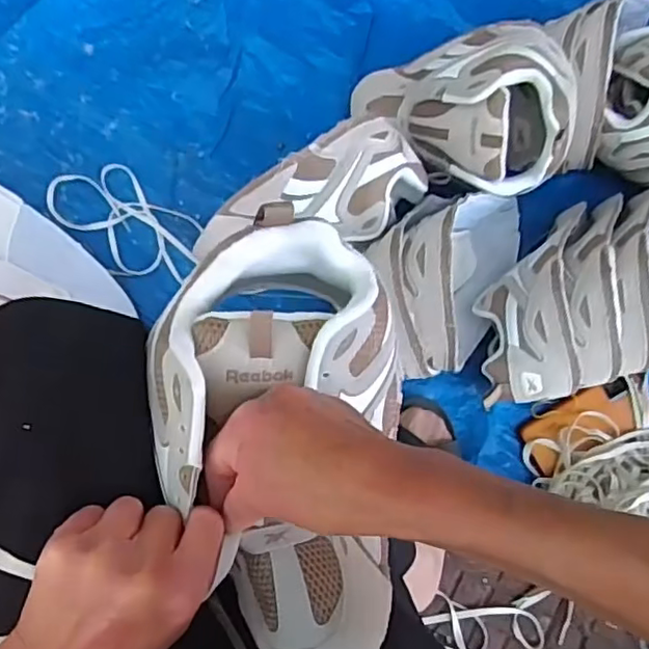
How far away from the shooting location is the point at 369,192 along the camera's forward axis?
648 mm

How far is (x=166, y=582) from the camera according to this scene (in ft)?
0.83

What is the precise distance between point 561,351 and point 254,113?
45.0cm

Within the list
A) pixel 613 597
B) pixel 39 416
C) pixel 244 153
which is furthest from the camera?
pixel 244 153

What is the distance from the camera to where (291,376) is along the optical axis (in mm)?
325

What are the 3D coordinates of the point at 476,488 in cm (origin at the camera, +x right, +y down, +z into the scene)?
(6.1, 6.7, 25.2)

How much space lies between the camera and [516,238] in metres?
0.81

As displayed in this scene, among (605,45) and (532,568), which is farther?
(605,45)

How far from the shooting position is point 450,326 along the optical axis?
2.111 ft

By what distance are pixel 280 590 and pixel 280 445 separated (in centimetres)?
9.1

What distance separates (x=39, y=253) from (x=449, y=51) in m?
0.47

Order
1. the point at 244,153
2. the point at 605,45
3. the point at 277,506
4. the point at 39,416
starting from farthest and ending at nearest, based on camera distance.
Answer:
the point at 244,153
the point at 605,45
the point at 39,416
the point at 277,506

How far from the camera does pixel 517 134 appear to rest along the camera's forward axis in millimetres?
767

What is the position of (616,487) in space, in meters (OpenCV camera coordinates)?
(0.314, 0.180, 0.682)

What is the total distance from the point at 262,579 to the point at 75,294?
497 mm

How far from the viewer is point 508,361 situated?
669mm

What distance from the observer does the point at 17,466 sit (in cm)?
28.6

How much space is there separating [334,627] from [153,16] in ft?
2.46

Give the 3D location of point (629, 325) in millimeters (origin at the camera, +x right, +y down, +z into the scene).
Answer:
(301, 8, 657)

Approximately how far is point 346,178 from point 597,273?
0.26 metres

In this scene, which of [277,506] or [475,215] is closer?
[277,506]

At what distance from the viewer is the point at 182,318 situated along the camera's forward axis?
0.33m

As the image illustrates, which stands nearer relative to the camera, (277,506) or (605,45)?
(277,506)
